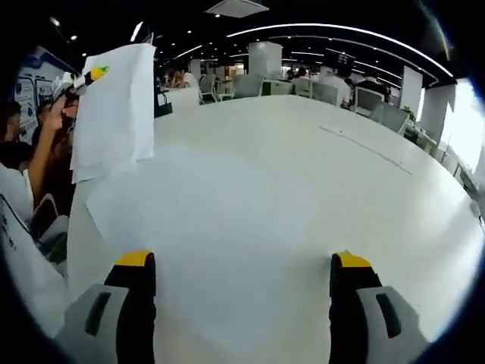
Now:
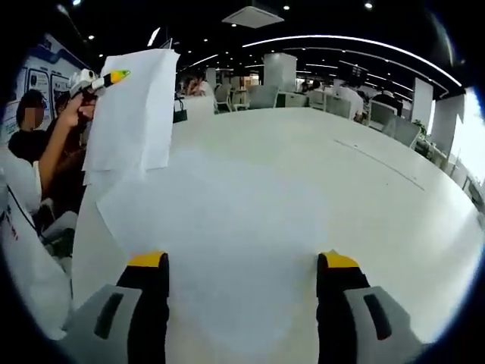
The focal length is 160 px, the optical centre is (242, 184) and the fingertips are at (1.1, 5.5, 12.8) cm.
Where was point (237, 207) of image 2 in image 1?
[223, 200]
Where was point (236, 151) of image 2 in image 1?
[220, 142]
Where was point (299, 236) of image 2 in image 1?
[289, 230]
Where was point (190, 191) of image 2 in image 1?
[176, 186]
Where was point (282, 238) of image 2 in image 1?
[271, 232]
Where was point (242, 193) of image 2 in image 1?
[228, 186]
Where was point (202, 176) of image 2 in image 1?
[188, 170]
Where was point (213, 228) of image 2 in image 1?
[199, 223]
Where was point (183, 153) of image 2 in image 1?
[169, 148]
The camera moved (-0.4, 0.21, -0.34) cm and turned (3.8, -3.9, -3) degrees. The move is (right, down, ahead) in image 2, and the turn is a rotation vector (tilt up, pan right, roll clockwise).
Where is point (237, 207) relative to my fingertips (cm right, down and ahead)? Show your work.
In image 1: (223, 200)
Lens distortion: small
Without the rotation = (223, 200) rotated by (-3.8, 3.9, 3) degrees = (233, 210)
Parallax in x = 233 - 237 = -4 px, too small to triangulate
Depth by eye ~ 17.0 cm
Right of the camera = (x - centre x) * depth / focal length = (237 - 242) * 17.0 / 160 = -0.5 cm
Down from the camera = (y - centre y) * depth / focal length = (207 - 184) * 17.0 / 160 = 2.4 cm
Offset = (right, down, depth) - fingertips = (-0.5, 2.4, 17.0) - (1.1, 5.5, 12.8) = (-1.6, -3.1, 4.2) cm
Would the fingertips close on that exact spot? no
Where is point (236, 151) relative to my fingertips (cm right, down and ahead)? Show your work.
In image 1: (220, 142)
Lens distortion: small
Without the rotation = (220, 142) rotated by (-3.8, 3.9, 3) degrees = (233, 153)
Parallax in x = 233 - 236 = -3 px, too small to triangulate
Depth by eye ~ 29.4 cm
Right of the camera ~ -1.3 cm
Down from the camera ~ -6.2 cm
Offset = (right, down, depth) - fingertips = (-1.3, -6.2, 29.4) - (1.1, 5.5, 12.8) = (-2.4, -11.7, 16.6) cm
Would the fingertips close on that exact spot? no
